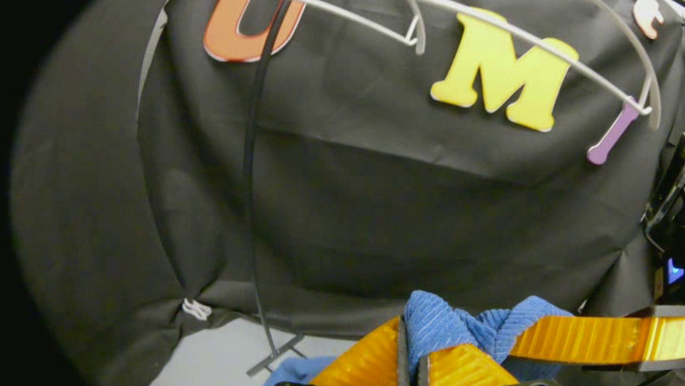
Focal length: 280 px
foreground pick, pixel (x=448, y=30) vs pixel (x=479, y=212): Pixel (x=448, y=30)
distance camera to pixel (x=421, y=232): 71 cm
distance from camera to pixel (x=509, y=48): 44 cm
